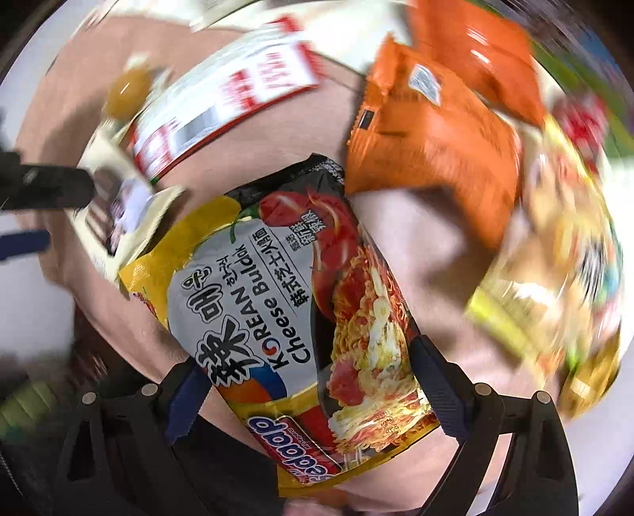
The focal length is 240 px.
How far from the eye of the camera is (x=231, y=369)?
81mm

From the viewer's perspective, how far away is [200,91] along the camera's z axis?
0.389 ft

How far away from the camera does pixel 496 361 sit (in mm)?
137

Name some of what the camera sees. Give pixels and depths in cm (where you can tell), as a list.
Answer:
- orange bag (436, 147)
- noodle packet (301, 330): 8.4 cm
- red-white pack (226, 99)
- tan cushion (416, 238): 13.1 cm

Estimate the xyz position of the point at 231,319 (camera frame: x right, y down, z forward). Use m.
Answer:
(-0.030, 0.018, 0.084)

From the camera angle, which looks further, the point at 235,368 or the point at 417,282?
the point at 417,282

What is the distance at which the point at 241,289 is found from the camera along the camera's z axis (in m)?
0.087

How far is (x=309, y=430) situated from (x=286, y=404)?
0.017 meters

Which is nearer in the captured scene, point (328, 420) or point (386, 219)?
point (328, 420)

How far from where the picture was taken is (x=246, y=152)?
0.130m

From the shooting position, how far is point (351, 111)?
4.92 inches

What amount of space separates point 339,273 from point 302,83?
0.119m

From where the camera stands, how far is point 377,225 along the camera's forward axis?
0.131 m

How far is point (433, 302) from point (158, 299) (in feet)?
0.481

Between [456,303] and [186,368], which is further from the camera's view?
[456,303]

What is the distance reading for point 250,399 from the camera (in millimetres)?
81

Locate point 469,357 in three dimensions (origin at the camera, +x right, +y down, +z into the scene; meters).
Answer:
(0.109, 0.061, 0.138)

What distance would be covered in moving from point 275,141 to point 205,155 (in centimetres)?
4.7
